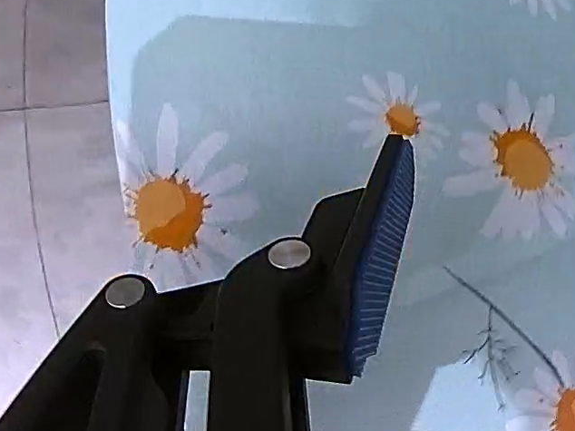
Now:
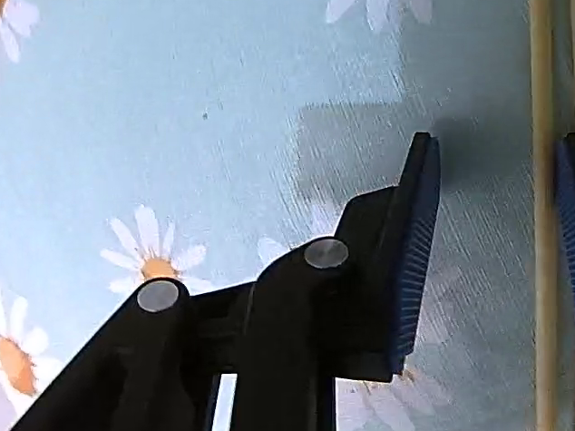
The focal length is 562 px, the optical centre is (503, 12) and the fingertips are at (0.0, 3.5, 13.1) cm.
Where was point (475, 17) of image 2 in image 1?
[574, 23]
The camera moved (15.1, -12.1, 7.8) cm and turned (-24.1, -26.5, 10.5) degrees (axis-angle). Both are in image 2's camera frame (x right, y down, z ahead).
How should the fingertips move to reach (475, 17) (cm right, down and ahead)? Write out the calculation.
In image 1: (574, 23)
Lens distortion: small
Without the rotation = (574, 23) rotated by (24.1, 26.5, -10.5) degrees = (880, -302)
Parallax in x = 880 - 475 = 405 px
Pixels from centre = 880 - 503 = 377 px
Depth = (focal length * move right - pixels from centre * move ahead) / parallax = (562 * 15.1 - 377 * 7.8) / 405 = (8486.2 - 2940.6) / 405 = 5545.6 / 405 = 13.7 cm
Right of the camera = (x - centre x) * depth / focal length = (475 - 503) * 13.7 / 562 = -0.7 cm
Down from the camera = (y - centre y) * depth / focal length = (17 - 12) * 13.7 / 562 = 0.1 cm
Offset = (right, down, depth) - fingertips = (-0.7, 0.1, 13.7) - (0.0, 3.5, 13.1) = (-0.7, -3.4, 0.6) cm
Between the fingers? no
